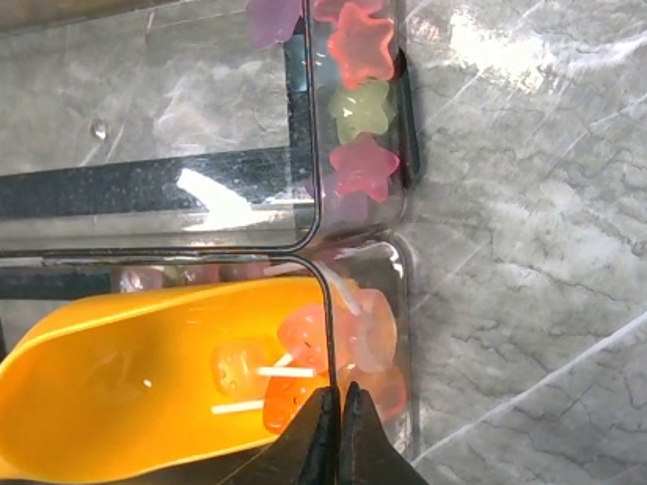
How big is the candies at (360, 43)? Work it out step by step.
Actual size ≈ 1.9 cm
Endpoints: (360, 5), (360, 83)
Apparent size = 83 − 5 = 78 px
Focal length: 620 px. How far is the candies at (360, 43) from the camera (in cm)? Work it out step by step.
Distance = focal length × actual size / apparent size = 620 × 1.9 / 78 = 15.1 cm
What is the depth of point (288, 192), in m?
0.197
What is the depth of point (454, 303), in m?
0.185
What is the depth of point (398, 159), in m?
0.162
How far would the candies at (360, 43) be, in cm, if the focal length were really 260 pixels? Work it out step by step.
Distance = focal length × actual size / apparent size = 260 × 1.9 / 78 = 6.3 cm
